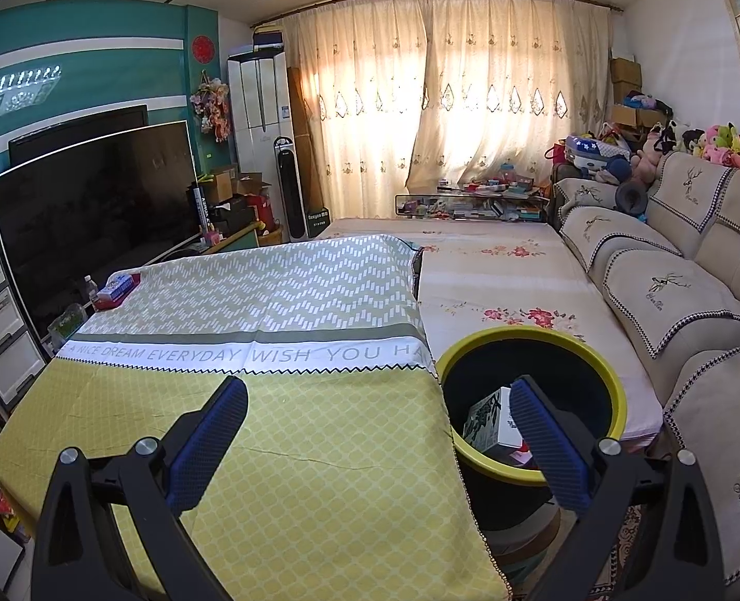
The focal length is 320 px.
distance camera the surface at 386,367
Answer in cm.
30.0 cm

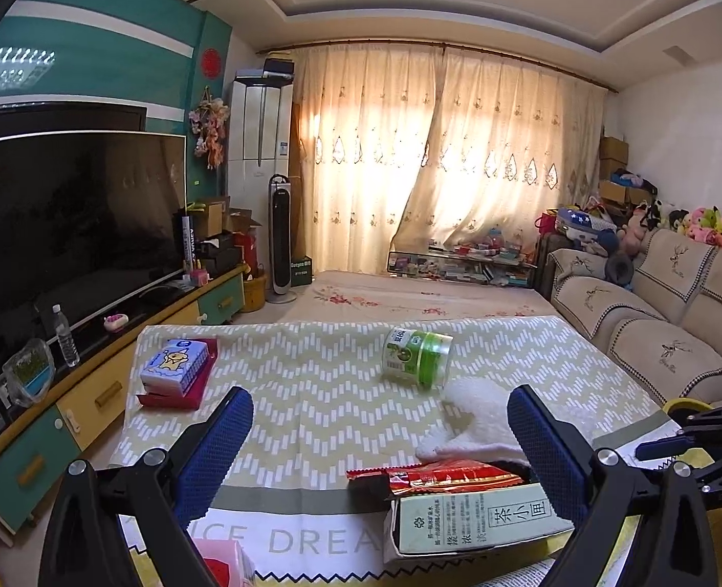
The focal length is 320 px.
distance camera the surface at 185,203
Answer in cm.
166.2 cm

